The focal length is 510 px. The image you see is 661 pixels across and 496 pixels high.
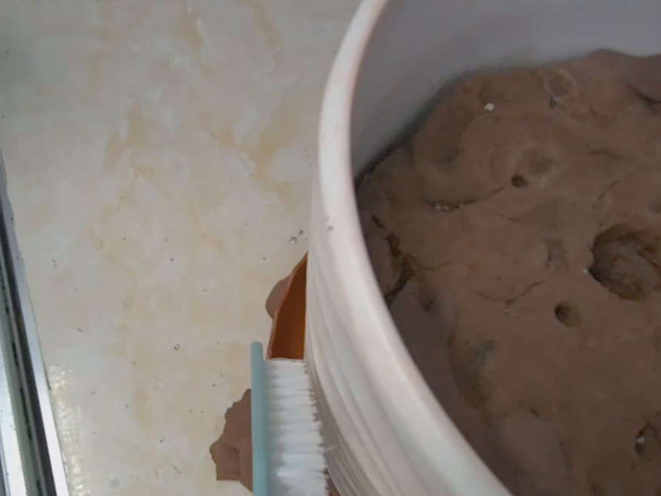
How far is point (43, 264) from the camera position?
0.283 m

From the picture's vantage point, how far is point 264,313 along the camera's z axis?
0.279 meters

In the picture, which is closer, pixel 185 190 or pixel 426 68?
pixel 426 68

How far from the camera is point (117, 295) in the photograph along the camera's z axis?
0.914 ft

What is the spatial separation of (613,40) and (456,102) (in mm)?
60

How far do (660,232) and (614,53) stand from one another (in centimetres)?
6.7

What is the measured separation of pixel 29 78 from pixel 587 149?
342 millimetres

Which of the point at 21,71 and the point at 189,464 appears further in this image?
the point at 21,71

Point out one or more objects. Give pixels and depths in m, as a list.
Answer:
- brush [291, 454]: 0.103 m
- table [163, 115]: 0.334 m

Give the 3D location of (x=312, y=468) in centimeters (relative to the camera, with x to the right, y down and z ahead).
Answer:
(-0.4, 4.3, 10.1)

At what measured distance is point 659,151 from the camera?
0.191 metres

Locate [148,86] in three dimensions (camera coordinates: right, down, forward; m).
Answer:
(-0.125, -0.101, 0.344)

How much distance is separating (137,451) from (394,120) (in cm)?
19.2

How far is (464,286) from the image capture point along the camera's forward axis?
0.538ft

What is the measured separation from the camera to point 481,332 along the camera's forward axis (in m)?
0.158

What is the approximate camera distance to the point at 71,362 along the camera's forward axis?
0.259 m

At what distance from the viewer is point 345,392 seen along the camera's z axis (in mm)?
114

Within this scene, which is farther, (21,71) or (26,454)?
(21,71)
